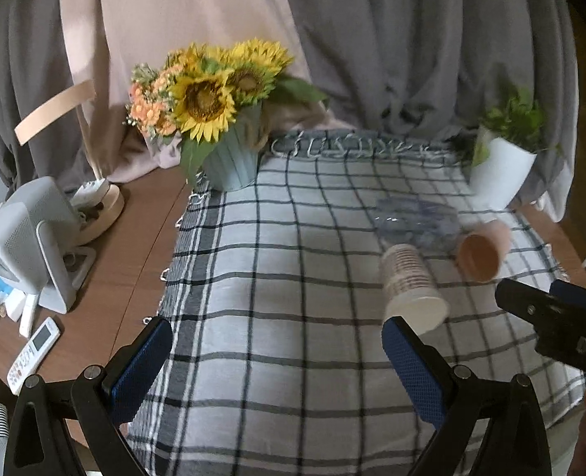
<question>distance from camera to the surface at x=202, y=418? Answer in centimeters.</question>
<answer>19.7cm</answer>
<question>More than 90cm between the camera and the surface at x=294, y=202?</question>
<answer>No</answer>
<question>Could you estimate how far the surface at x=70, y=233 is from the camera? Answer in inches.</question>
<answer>11.4in</answer>
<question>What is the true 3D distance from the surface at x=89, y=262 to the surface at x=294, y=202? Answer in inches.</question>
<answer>15.2in</answer>
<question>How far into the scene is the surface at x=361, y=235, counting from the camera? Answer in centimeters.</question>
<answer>37.0cm</answer>
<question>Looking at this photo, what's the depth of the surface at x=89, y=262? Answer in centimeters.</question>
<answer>34.2cm</answer>
